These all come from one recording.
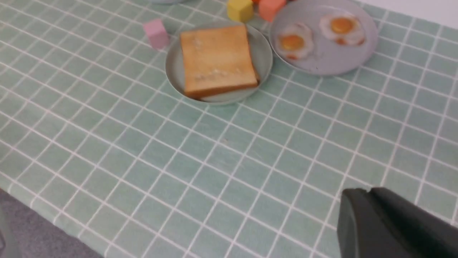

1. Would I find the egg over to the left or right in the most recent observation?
right
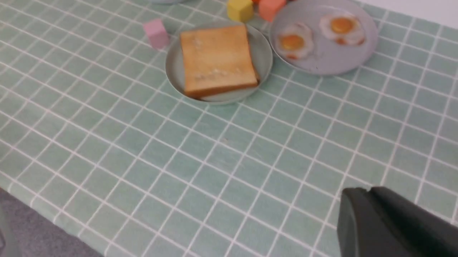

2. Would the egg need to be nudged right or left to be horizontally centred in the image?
left
